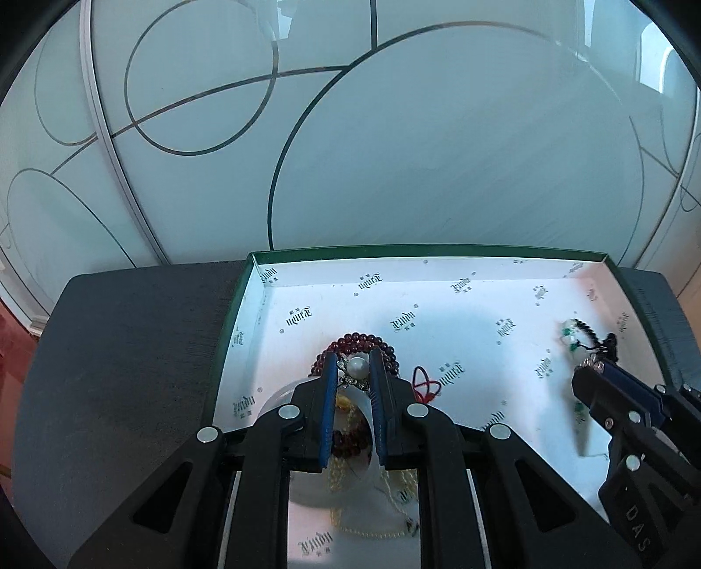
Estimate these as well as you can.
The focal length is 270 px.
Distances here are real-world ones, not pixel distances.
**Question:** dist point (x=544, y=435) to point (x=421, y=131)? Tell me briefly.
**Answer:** About 232 mm, straight-line.

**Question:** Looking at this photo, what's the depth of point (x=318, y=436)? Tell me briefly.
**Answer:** Around 71 mm.

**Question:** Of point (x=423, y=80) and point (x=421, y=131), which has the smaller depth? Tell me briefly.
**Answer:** Point (x=423, y=80), I think.

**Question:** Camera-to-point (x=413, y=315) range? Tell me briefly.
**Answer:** Approximately 183 mm.

